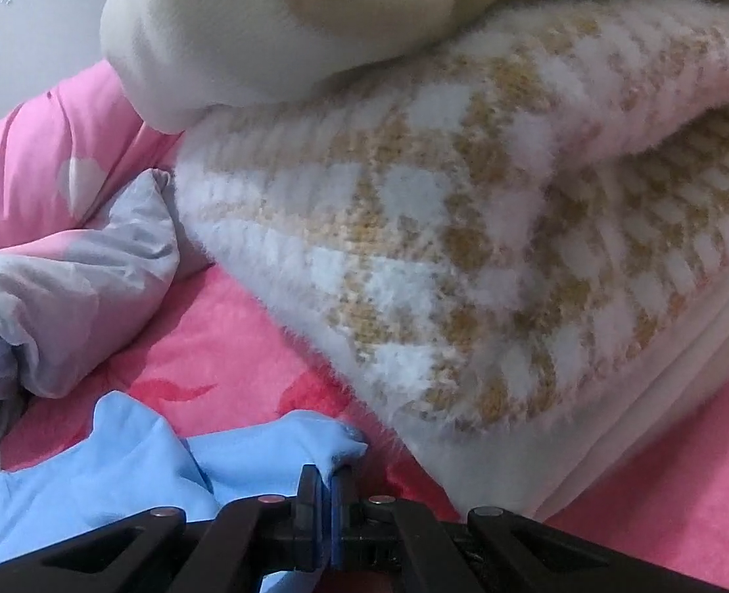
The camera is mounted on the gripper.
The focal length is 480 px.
The distance from the camera to the surface at (x=152, y=326) is 379 mm.
Seen from the camera, the surface at (x=133, y=316) lies at a depth of 347 mm.
The picture puts the surface at (x=695, y=260) at a depth of 96 mm.
The 3D distance between the surface at (x=695, y=260) and the surface at (x=691, y=230) comes to 8 mm.
The surface at (x=152, y=326) and the surface at (x=665, y=62) sit about 388 mm from each other.
Going straight from the surface at (x=574, y=248) to the surface at (x=355, y=558) covers 74 mm.
